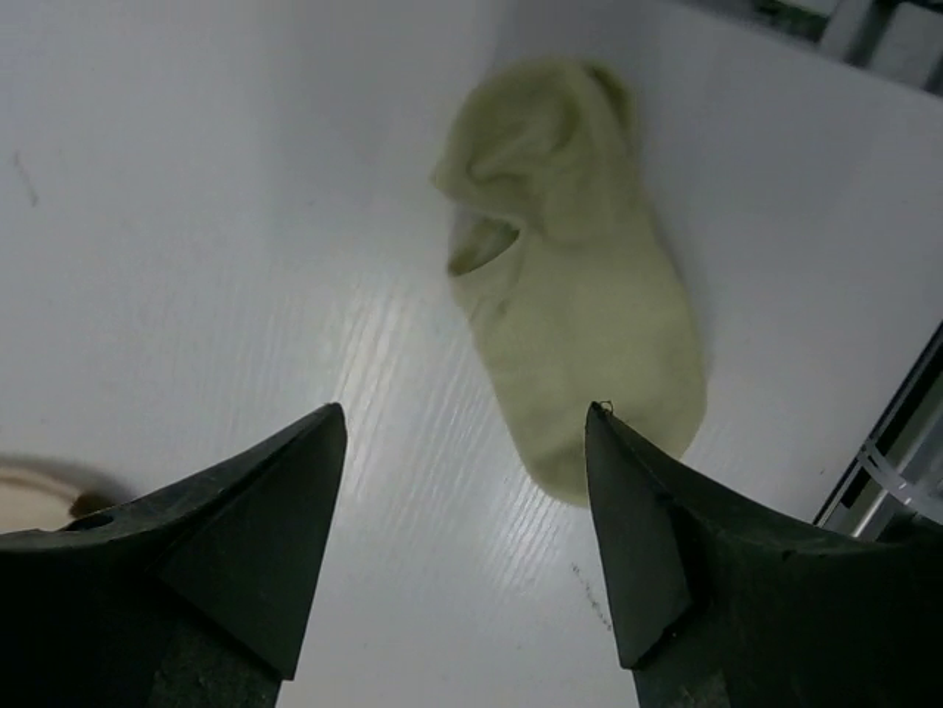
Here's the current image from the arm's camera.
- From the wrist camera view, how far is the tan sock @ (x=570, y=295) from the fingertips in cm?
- approx 7.5 cm
